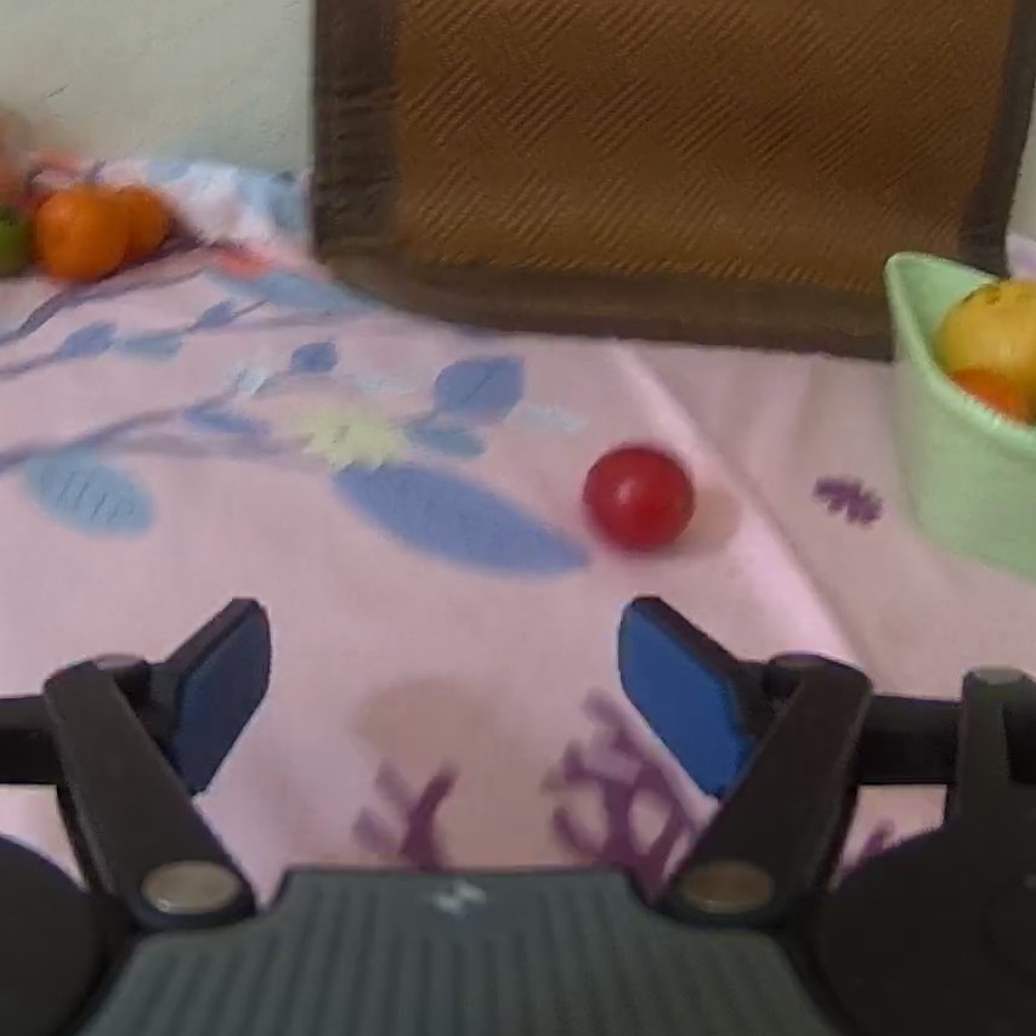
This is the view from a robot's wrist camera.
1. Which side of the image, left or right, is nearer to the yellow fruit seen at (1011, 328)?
Right
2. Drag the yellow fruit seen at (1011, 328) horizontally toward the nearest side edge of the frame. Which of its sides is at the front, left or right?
Right
